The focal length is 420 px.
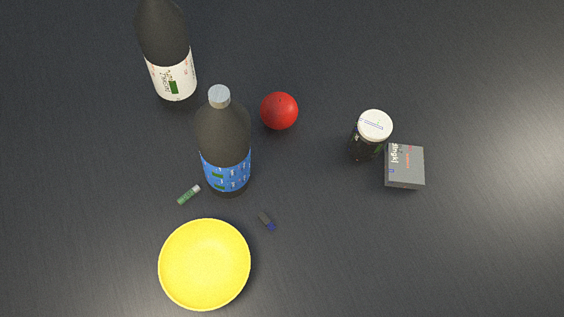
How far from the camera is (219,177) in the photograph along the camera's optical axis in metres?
0.740

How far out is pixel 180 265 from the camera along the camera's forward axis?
773mm

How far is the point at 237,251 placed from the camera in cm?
78.1

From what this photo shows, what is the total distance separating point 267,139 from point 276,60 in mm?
214

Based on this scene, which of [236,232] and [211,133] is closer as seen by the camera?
[211,133]

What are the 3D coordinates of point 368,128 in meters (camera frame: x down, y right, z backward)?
(-0.057, 0.166, -0.807)

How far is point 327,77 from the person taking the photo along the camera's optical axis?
98.3 centimetres

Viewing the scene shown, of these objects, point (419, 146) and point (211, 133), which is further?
point (419, 146)

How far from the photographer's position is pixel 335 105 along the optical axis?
0.952 meters

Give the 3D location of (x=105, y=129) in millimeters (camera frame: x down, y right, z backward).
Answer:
(-60, -372, -884)

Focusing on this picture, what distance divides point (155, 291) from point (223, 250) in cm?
14.0

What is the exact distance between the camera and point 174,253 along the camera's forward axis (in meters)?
0.771

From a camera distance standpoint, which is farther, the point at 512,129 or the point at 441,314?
the point at 512,129

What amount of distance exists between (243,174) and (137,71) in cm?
39.0

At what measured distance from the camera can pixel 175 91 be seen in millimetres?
850

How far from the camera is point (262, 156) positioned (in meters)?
0.885

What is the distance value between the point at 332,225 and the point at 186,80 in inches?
16.11
